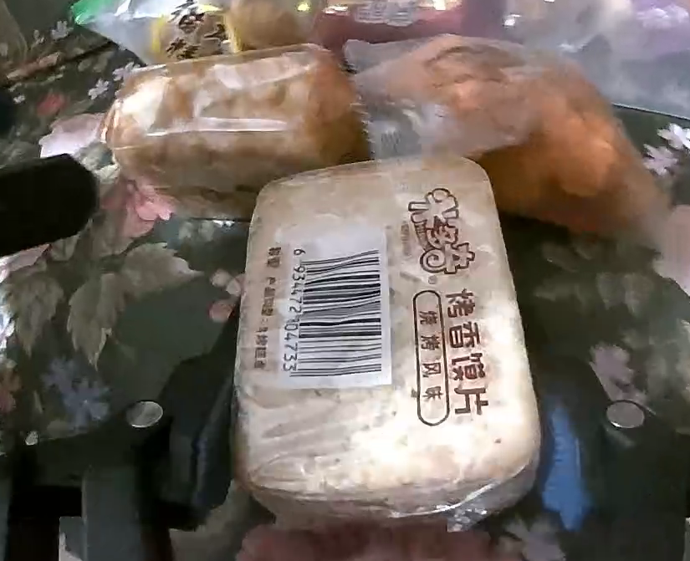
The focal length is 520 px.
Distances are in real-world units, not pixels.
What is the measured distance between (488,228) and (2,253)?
3.88 inches

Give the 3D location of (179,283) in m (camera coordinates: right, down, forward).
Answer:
(-0.052, 0.002, 0.157)

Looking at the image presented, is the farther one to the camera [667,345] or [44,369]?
[44,369]

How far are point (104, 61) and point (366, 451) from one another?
0.273 metres

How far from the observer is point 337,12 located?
0.178 metres

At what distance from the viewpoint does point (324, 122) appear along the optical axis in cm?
11.8

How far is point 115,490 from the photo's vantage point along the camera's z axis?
0.066 m

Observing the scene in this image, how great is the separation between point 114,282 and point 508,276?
0.127 meters

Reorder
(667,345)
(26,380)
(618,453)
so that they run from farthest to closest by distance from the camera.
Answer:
(26,380) > (667,345) > (618,453)

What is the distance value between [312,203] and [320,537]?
0.247 feet

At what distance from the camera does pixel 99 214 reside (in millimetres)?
182

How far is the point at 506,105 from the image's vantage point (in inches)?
4.32

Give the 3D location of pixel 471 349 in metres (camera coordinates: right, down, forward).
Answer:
(0.021, 0.012, 0.087)

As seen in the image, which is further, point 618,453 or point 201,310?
point 201,310

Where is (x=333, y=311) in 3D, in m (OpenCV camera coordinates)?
(-0.002, 0.006, 0.097)

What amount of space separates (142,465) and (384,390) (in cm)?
4.2

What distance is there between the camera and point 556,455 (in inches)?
3.07

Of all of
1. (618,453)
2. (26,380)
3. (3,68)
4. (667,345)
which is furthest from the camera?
(3,68)

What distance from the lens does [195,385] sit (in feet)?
0.303

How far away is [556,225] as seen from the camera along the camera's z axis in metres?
0.140

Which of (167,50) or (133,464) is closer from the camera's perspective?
(133,464)

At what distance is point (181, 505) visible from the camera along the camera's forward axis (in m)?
0.071

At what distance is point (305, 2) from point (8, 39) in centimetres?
28.7
